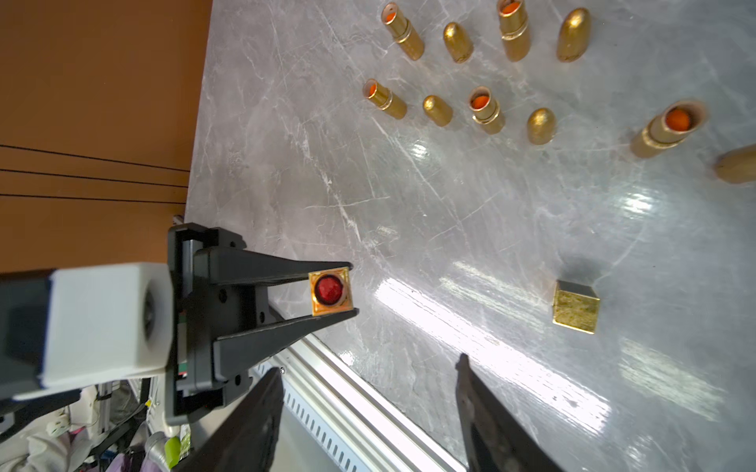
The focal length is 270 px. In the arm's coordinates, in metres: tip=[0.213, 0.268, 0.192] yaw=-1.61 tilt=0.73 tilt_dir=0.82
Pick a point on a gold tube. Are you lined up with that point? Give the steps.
Gold tube: at (439, 112)
Where the gripper would land if lowered straight down: (481, 288)
Offset right in the picture: about -0.032 m
Offset up in the picture: about 0.150 m
Picture right, in the arm's axes = (cos(yaw), sin(yaw)) = (cos(-1.61), sin(-1.61)) = (-0.039, -0.999)
Picture up, in the arm's axes = (-sin(yaw), cos(yaw)) = (0.999, -0.039)
Move = offset right * picture right + offset up * picture up = -0.032 * (-0.039, -0.999) + 0.150 * (0.999, -0.039) = (0.151, 0.026) m
Goal = tip + move = (0.213, 0.268) + (0.151, 0.026) = (0.364, 0.294) m
Length of the move = sqrt(0.151^2 + 0.026^2) = 0.153 m
Lined up (within 0.02 m)? 0.153 >= 0.02, so no
